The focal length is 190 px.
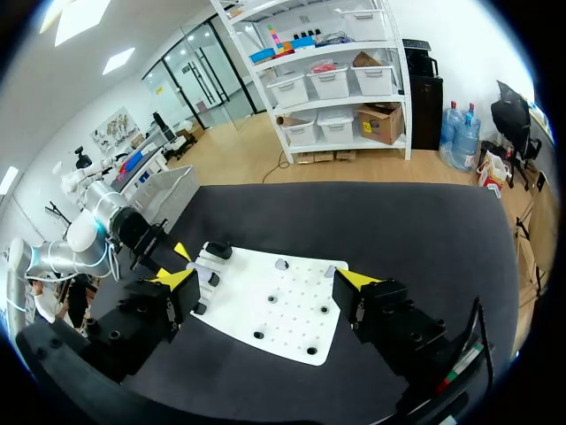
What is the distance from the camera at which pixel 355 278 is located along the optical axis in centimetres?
8.4

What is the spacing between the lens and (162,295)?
6.4 centimetres

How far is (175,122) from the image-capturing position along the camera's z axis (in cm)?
410.6

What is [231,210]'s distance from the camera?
17.84 inches

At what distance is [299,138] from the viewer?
162.2cm

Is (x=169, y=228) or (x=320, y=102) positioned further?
(x=320, y=102)

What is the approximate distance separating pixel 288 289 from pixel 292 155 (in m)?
1.683

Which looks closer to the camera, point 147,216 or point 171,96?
point 147,216

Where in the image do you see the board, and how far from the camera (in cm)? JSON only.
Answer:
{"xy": [275, 305], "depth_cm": 25.1}

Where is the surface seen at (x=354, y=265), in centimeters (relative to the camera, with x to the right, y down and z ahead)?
(12.4, 8.8, 25.3)

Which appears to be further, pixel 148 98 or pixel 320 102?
pixel 148 98

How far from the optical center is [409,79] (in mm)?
788

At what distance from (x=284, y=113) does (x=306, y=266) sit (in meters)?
1.483

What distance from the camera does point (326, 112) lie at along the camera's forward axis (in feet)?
4.730

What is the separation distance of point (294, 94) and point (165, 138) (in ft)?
11.744

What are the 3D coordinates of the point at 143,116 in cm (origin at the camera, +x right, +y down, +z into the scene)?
(-333.8, -234.8, 361.0)

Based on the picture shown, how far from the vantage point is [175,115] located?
13.184 ft

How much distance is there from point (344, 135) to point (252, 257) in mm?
1429
